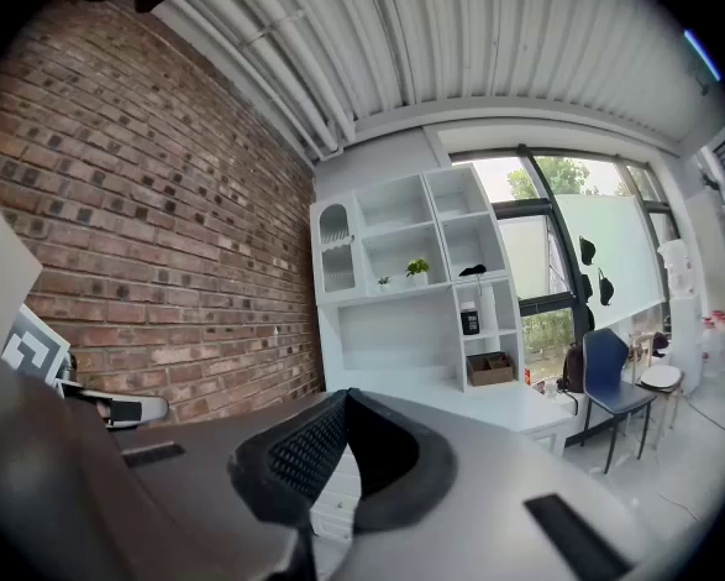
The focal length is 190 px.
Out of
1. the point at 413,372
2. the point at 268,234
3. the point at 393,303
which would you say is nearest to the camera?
the point at 268,234

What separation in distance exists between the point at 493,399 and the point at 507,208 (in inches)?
60.43

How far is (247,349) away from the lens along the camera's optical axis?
2.112 ft

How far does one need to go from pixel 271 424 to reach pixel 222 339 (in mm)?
671

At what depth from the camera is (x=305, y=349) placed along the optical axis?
1.027 metres

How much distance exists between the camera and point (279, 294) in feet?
2.937

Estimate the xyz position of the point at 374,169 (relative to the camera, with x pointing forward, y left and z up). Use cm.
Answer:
(138.0, -10.8, 98.3)

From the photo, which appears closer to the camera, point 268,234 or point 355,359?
point 268,234

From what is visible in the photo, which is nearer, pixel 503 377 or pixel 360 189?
pixel 503 377

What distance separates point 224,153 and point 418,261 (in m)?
1.039

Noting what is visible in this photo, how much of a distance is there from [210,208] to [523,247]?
6.915 feet

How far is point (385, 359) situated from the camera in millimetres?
1174

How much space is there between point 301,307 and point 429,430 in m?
1.077

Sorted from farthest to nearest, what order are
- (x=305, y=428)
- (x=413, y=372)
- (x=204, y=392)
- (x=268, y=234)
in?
(x=413, y=372) > (x=268, y=234) > (x=204, y=392) > (x=305, y=428)

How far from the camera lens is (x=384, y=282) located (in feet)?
3.061

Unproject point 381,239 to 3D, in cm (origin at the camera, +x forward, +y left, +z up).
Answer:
(100.0, -10.2, 28.0)

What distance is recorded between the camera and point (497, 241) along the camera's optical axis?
790 millimetres

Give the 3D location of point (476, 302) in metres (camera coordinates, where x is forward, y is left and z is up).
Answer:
(1.020, -0.675, -0.066)

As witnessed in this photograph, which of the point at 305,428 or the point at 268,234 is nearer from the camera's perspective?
the point at 305,428

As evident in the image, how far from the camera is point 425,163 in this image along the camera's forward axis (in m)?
1.276

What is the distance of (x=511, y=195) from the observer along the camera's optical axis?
1415 mm

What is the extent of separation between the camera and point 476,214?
819 millimetres

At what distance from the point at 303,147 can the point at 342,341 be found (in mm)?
1648
